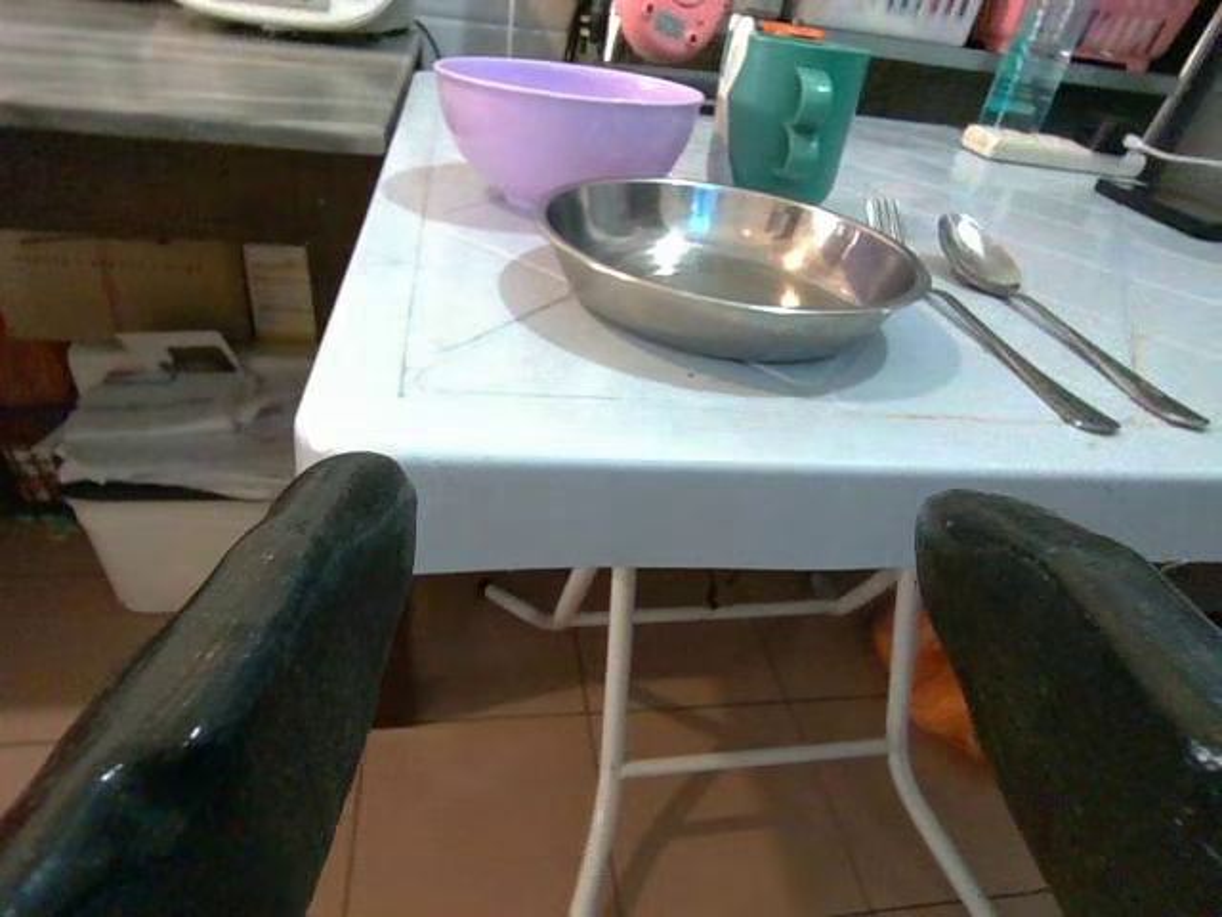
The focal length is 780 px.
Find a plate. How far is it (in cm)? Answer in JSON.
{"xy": [734, 268], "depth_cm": 36.6}
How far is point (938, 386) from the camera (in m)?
0.297
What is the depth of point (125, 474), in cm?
91.8
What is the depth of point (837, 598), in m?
1.141
